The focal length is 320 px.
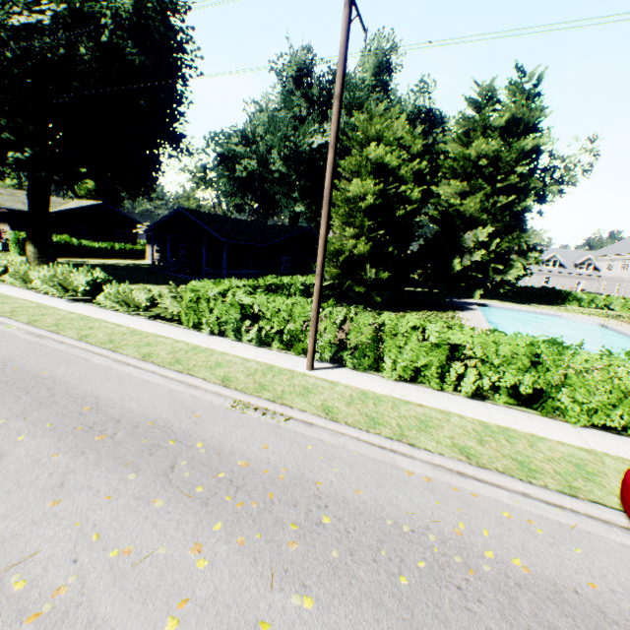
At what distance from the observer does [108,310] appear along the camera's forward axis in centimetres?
1312

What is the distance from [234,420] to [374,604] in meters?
3.79

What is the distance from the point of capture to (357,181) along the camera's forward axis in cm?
1862

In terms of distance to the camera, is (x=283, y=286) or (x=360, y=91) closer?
(x=283, y=286)

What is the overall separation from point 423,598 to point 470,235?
37742mm

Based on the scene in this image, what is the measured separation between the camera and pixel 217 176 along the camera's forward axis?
3931 centimetres

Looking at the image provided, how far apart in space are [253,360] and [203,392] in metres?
2.15

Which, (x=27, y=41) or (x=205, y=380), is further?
(x=27, y=41)

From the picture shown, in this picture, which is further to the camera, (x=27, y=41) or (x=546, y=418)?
(x=27, y=41)

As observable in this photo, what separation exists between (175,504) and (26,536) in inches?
58.4

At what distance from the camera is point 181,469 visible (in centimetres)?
468

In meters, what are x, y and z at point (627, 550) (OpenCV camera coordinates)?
(4.05, 3.06, 4.09)

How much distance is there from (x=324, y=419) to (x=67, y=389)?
5433 mm

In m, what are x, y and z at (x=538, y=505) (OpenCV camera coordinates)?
(3.36, 2.86, 4.73)

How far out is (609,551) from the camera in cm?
404

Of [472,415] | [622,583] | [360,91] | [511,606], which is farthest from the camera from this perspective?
[360,91]

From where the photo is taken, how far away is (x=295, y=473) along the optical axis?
4840 millimetres

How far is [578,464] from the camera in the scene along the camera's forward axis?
224 inches

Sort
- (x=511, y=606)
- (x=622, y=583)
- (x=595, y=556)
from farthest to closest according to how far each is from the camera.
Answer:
(x=595, y=556)
(x=622, y=583)
(x=511, y=606)

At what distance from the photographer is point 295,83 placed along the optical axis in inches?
1435

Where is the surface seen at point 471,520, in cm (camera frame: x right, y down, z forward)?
(213, 281, 431)

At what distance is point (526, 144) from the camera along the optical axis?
33875mm

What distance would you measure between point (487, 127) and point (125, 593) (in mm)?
43745
